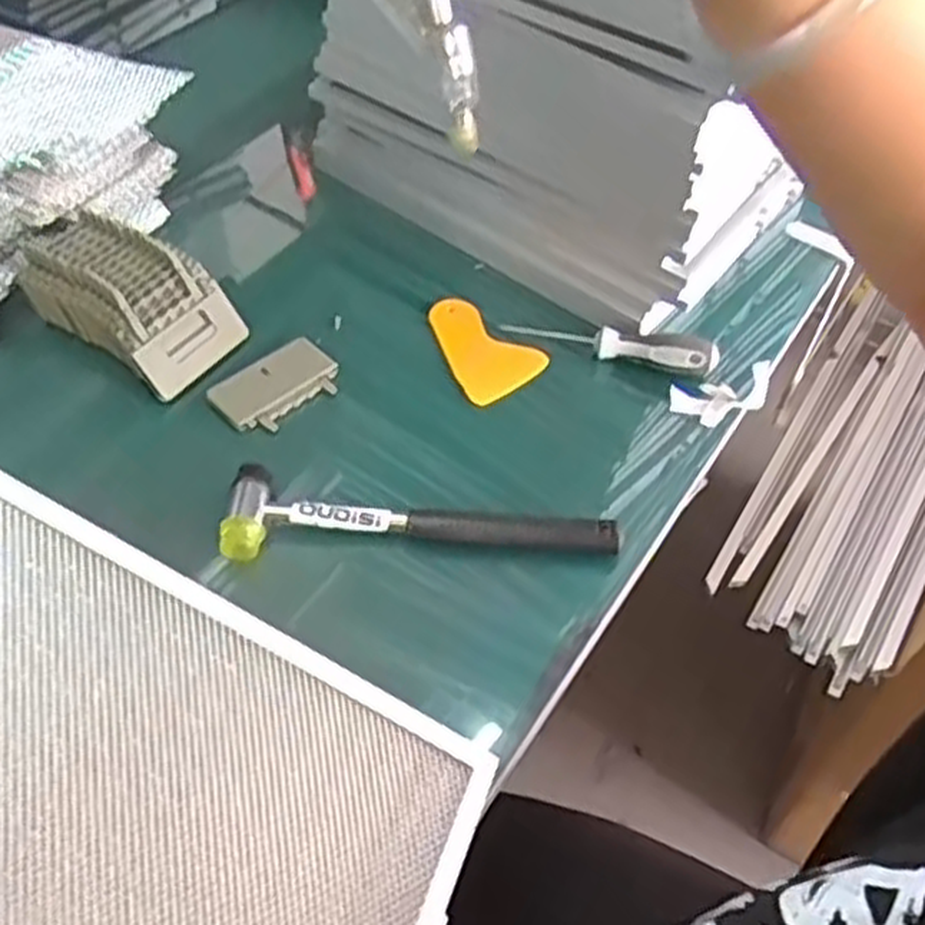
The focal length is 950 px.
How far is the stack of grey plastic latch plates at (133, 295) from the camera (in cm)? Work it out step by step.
Opposite edges: (35, 235), (220, 362)
Real span ≈ 16.3 cm
Span in pixels = √((220 - 35)² + (362 - 235)²) = 224 px
Distance = focal length × real span / span in pixels = 950 × 16.3 / 224 = 69.1 cm
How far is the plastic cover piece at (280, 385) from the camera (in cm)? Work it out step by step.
Opposite edges: (225, 419), (332, 358)
Real span ≈ 8.7 cm
Span in pixels = √((332 - 225)² + (419 - 358)²) = 123 px
Distance = focal length × real span / span in pixels = 950 × 8.7 / 123 = 67.2 cm
